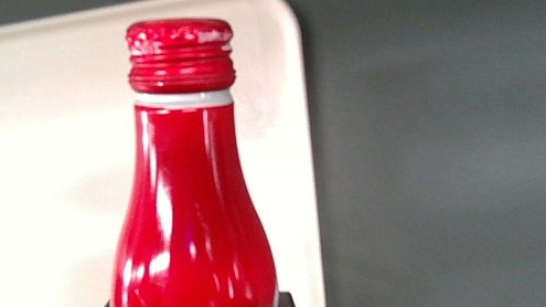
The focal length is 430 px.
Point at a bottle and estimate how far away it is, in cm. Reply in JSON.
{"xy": [194, 281], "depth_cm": 11.2}
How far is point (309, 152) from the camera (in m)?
0.271
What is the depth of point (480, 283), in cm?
26.8
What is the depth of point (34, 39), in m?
0.291
